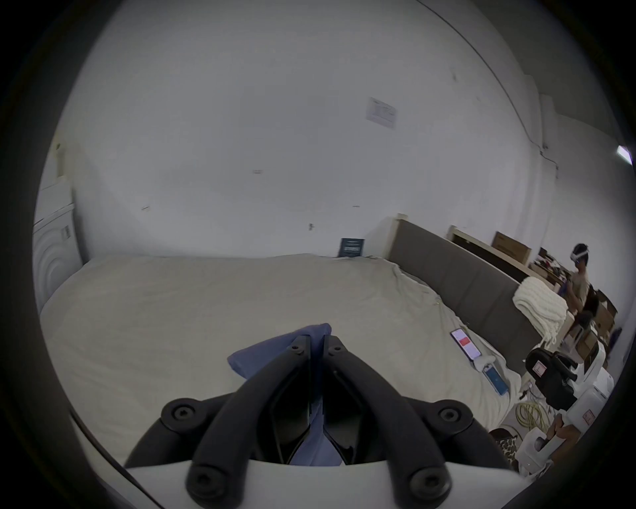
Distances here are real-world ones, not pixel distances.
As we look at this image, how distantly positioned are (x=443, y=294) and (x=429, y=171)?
0.960 meters

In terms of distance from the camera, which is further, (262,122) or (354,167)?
(354,167)

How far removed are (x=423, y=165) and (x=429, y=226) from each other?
0.531 metres

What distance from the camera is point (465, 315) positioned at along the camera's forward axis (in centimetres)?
67.5

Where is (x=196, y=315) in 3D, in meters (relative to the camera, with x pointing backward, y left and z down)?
(-0.531, 0.413, 0.207)

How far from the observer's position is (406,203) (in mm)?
1263

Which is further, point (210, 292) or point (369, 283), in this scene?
point (369, 283)

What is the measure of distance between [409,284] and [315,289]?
20.53 inches

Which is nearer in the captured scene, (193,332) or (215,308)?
(193,332)

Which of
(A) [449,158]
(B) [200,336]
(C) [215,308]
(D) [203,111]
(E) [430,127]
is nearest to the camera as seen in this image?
(B) [200,336]

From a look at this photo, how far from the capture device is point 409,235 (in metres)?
1.097

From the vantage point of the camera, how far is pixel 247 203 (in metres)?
0.936

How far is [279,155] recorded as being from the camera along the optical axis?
87.9cm

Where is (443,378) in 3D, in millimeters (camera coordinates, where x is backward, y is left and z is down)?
(-438, -410, 405)

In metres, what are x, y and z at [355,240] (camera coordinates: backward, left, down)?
(-1.258, -0.255, -0.098)

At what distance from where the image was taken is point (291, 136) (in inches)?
33.52

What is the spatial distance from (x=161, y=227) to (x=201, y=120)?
61.4 centimetres

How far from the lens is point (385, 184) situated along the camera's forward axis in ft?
3.746

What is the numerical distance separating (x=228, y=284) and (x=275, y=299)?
224 millimetres

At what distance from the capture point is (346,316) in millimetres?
683

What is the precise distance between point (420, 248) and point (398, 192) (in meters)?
0.451

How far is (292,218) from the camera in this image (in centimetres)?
105.5

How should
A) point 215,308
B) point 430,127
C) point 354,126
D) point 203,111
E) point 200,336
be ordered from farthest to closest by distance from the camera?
point 430,127
point 354,126
point 203,111
point 215,308
point 200,336
